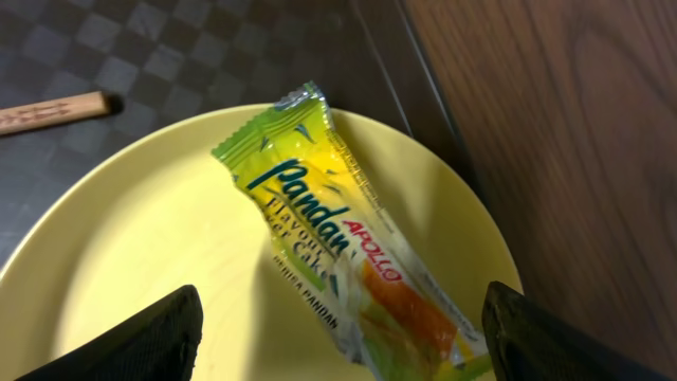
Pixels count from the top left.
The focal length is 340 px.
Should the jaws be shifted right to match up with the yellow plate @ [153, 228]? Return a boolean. False
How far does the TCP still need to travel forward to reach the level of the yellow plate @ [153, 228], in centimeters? 3.1 centimeters.
